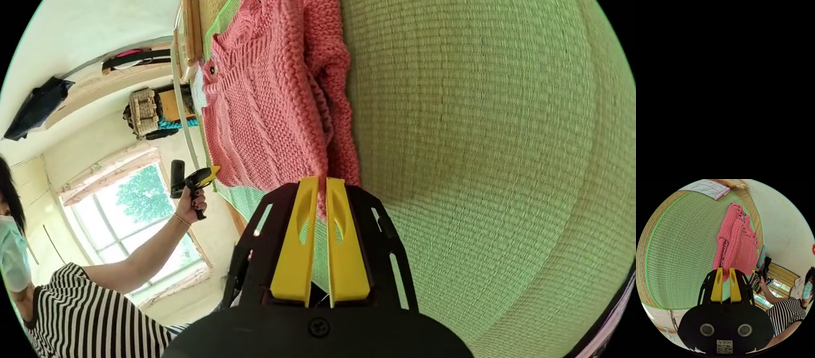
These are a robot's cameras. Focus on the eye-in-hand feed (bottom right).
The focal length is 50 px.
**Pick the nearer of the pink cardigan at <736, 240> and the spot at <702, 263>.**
the pink cardigan at <736, 240>

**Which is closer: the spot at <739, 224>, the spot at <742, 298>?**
the spot at <742, 298>

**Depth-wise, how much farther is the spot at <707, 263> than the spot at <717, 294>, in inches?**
about 4.0 in

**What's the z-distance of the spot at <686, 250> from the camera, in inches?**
about 4.2 in

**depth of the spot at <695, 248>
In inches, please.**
about 4.8 in

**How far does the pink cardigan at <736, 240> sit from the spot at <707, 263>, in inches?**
about 4.7 in

